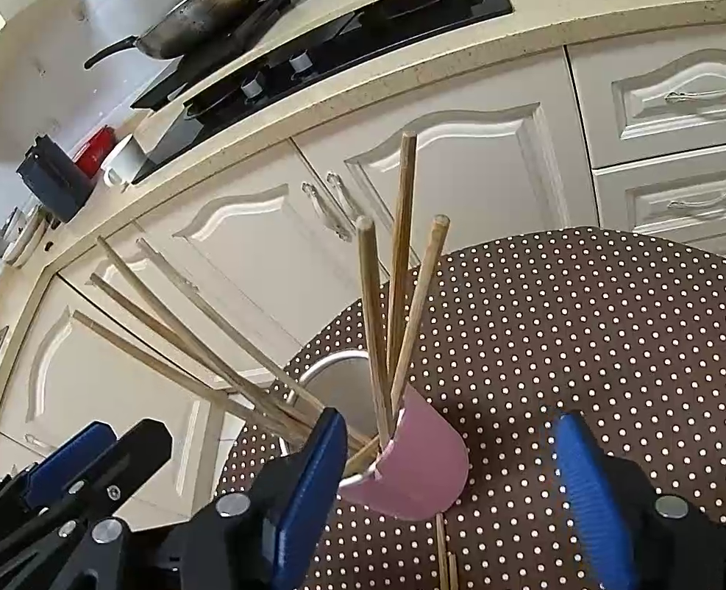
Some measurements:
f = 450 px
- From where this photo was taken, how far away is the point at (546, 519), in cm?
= 24
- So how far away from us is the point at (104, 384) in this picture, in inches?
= 42
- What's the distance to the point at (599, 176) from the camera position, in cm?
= 61
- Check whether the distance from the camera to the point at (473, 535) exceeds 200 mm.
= yes
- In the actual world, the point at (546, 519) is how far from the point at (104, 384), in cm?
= 115
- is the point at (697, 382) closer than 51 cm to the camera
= yes
